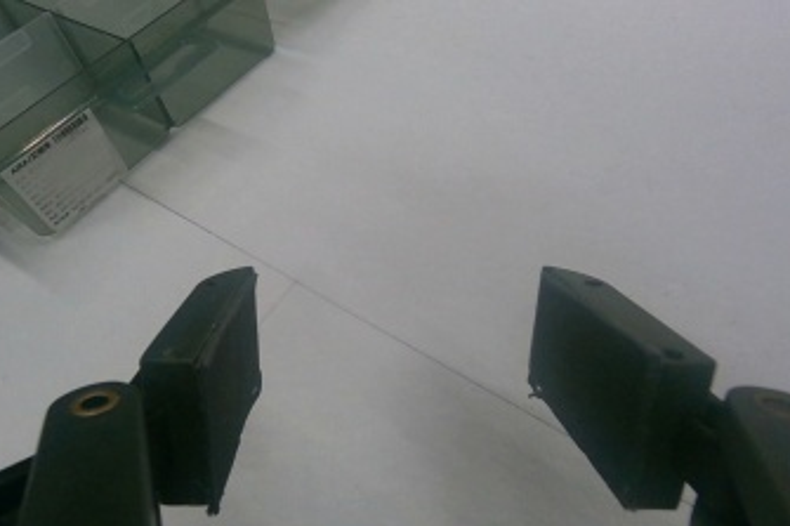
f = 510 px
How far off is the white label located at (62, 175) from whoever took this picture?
Its depth is about 17.1 cm.

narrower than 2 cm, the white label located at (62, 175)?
nope

